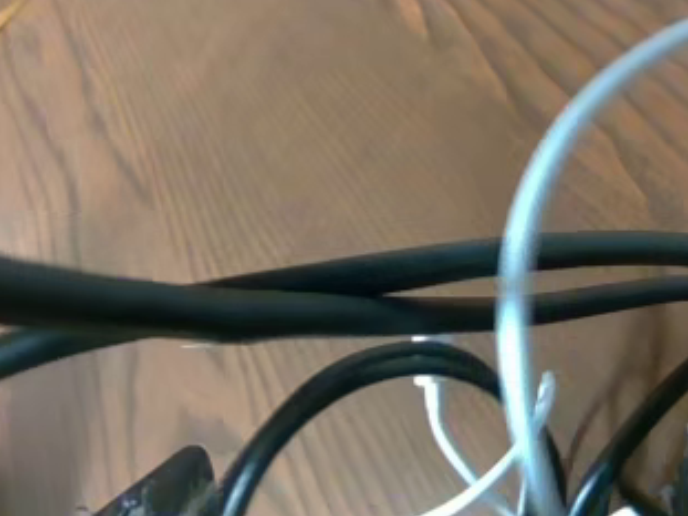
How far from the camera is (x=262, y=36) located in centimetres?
45.9

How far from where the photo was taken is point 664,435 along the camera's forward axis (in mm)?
216

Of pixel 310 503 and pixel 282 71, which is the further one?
pixel 282 71

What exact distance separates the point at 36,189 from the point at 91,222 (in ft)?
0.32

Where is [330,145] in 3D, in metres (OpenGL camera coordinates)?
(-0.005, 0.058, -0.374)

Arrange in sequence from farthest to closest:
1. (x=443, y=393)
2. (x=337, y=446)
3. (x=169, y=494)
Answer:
(x=337, y=446) → (x=443, y=393) → (x=169, y=494)

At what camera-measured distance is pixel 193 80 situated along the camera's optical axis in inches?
19.12

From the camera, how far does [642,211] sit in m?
0.25

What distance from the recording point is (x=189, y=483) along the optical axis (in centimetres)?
8.9

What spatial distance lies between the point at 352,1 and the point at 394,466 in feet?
0.88

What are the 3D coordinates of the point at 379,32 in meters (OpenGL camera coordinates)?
(0.020, 0.122, -0.389)

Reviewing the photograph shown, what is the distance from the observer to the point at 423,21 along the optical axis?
370mm

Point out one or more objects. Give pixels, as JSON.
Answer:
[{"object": "black cables", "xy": [58, 289]}]

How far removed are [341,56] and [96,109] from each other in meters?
0.24

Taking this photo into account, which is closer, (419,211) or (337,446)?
(337,446)

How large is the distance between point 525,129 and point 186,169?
0.739 feet

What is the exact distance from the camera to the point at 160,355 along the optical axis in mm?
386

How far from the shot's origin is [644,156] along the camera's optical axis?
0.851 ft
